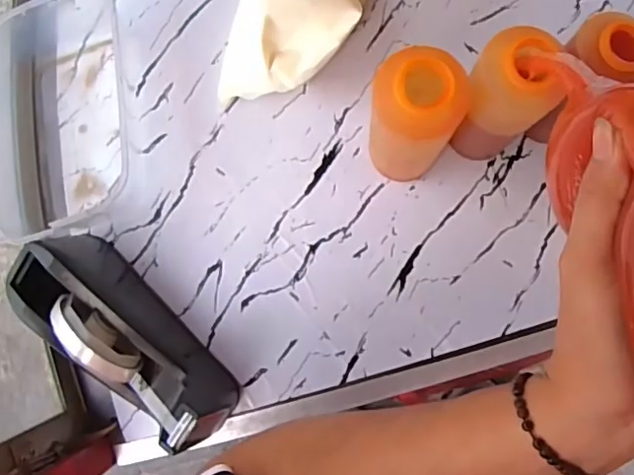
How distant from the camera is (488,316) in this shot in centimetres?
50.5

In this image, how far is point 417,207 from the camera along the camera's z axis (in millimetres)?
518

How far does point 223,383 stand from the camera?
0.505 meters

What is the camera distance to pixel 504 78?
0.344 metres

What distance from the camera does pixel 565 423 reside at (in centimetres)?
22.8

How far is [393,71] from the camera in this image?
34.4 cm

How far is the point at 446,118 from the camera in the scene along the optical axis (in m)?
0.346
